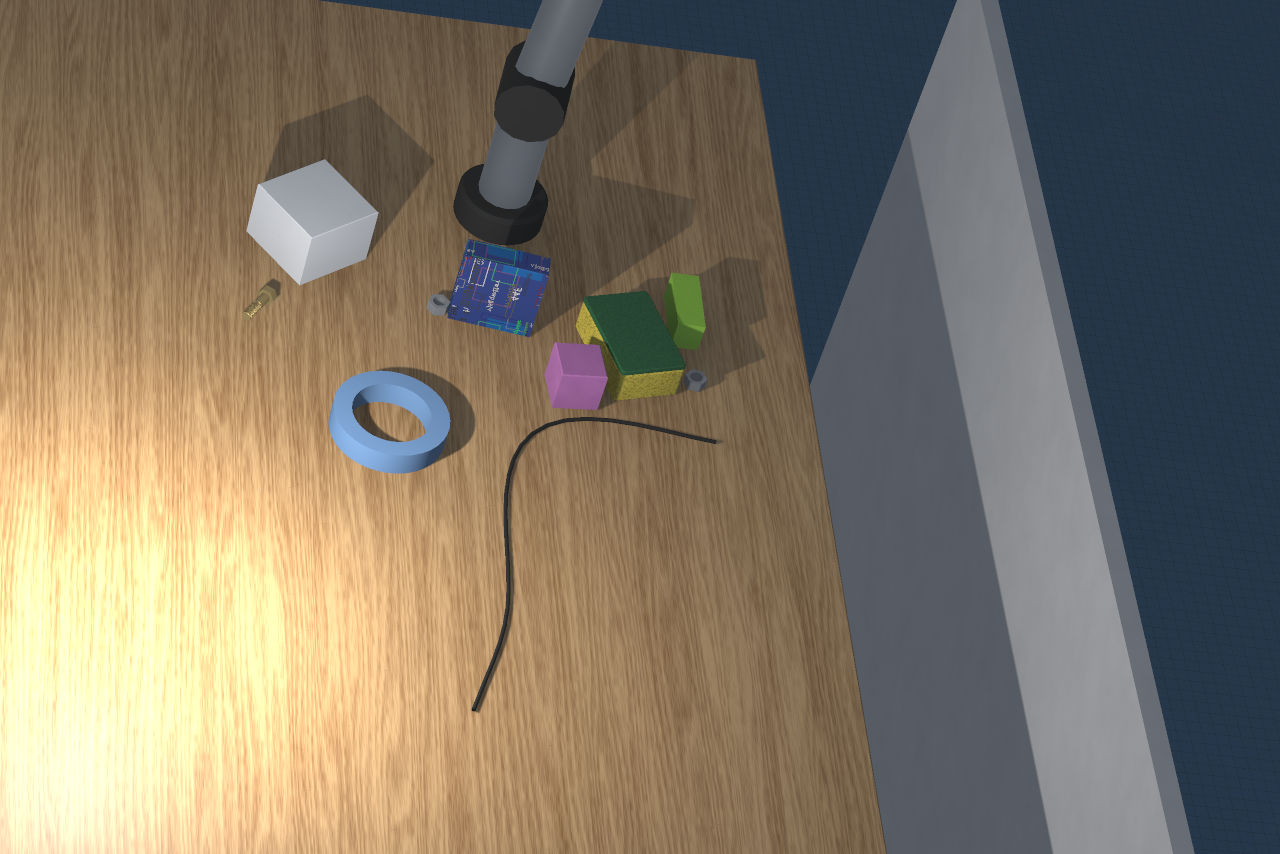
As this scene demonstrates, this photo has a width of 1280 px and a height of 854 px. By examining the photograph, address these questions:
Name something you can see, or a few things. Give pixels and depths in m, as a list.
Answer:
- nut (697,377): 4.160 m

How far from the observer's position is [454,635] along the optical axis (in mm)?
3843

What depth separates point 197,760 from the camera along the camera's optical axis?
12.022 feet

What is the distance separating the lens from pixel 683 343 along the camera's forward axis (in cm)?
418.7

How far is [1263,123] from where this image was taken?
229.81 inches

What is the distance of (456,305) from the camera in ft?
13.54

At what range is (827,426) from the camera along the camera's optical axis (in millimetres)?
4827

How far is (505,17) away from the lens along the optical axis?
5.59 meters

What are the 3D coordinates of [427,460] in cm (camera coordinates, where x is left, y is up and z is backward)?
(19.8, -3.1, -397.8)

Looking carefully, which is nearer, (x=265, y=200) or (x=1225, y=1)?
(x=265, y=200)

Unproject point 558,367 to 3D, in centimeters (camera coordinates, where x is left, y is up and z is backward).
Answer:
(7.8, 5.7, -406.9)

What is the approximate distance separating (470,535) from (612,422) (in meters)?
0.23

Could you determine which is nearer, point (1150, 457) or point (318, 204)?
point (318, 204)

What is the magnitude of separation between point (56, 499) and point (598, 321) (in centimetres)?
58.7

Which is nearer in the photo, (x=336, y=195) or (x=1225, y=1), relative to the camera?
(x=336, y=195)

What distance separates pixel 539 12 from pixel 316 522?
552 millimetres

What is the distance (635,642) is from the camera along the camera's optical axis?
153.24 inches

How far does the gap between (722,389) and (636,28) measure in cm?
156.3
